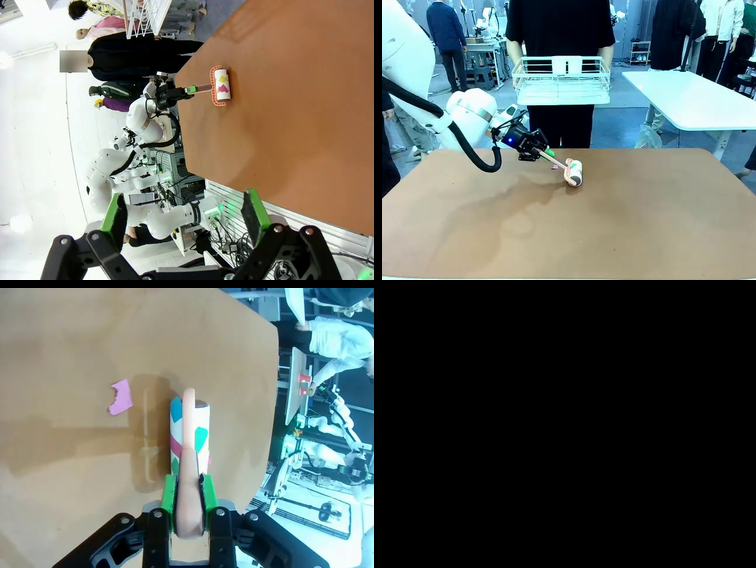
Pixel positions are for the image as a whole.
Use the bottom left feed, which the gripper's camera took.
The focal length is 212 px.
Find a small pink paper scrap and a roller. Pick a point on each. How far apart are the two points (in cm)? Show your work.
Small pink paper scrap: pixel (119, 398), depth ≈ 18.3 cm
Roller: pixel (190, 435), depth ≈ 17.0 cm
Offset across the image ≈ 7.1 cm
Depth offset = 18.3 - 17.0 = 1.3 cm
Straight-line distance = sqrt(offset across the image^2 + depth offset^2) = sqrt(7.1^2 + 1.3^2) = 7.2 cm
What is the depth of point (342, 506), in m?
3.188
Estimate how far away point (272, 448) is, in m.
1.644
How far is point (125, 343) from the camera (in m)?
0.174
